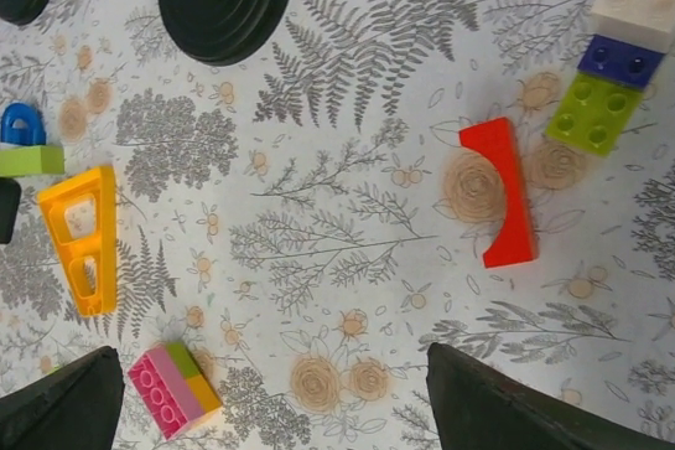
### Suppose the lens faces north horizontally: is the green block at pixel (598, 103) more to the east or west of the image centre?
east

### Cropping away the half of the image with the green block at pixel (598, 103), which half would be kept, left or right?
left

